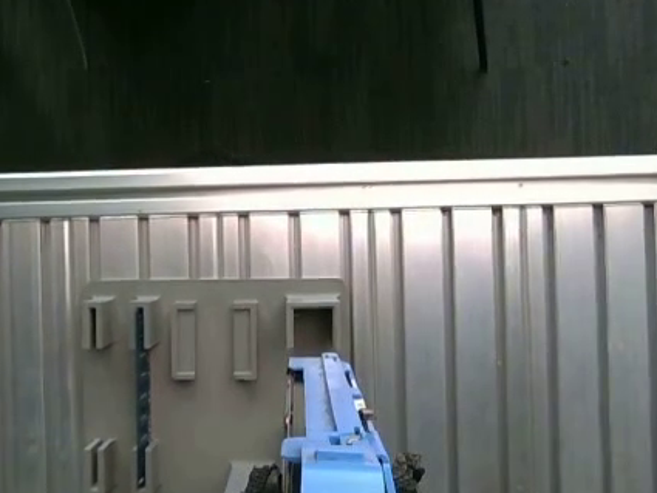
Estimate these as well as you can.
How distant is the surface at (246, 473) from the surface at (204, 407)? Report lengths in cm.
5.8 centimeters
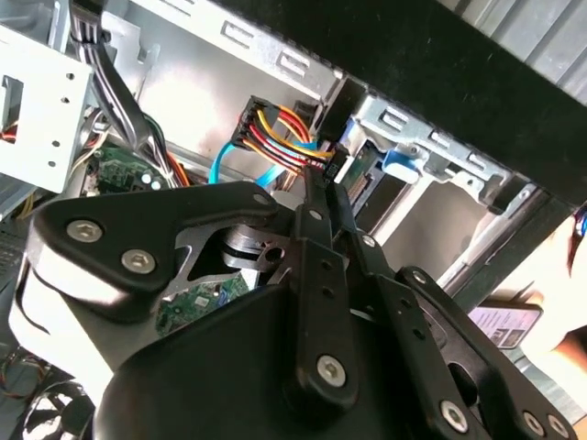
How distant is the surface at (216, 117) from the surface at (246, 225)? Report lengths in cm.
23.0 centimeters
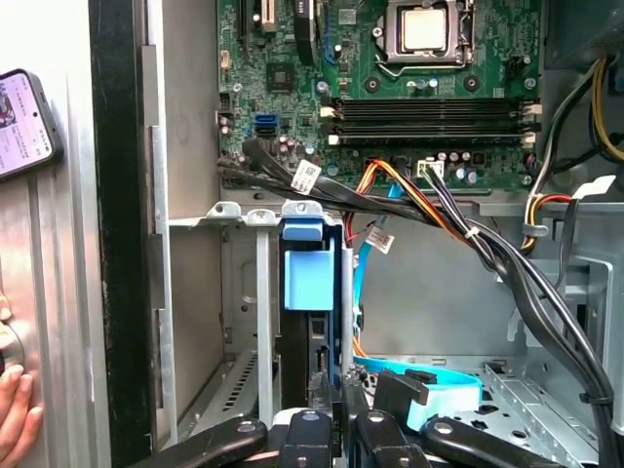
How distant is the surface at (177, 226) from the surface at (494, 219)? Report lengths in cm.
24.9 centimeters
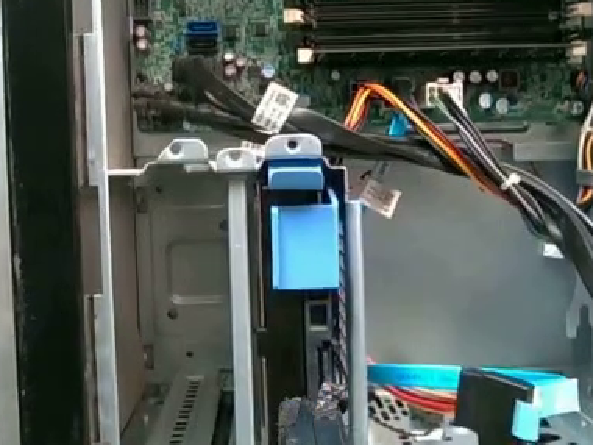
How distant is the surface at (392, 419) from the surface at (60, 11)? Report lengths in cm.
24.7 centimeters
